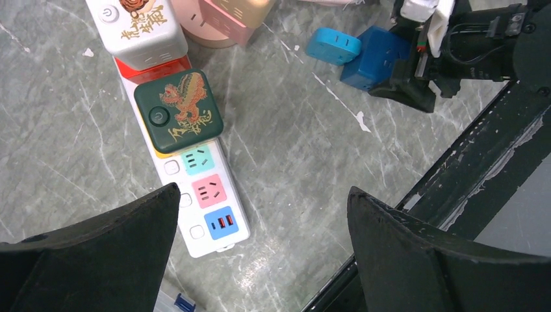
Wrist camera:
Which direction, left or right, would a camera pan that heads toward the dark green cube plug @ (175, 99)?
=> Left.
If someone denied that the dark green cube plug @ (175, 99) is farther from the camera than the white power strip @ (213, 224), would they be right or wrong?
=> Right.
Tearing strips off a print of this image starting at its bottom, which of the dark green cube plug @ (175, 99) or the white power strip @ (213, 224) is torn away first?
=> The white power strip.
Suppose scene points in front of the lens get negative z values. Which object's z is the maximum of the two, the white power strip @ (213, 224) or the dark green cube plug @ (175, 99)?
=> The dark green cube plug.
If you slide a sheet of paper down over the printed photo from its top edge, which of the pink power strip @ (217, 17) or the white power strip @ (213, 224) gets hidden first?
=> The pink power strip.
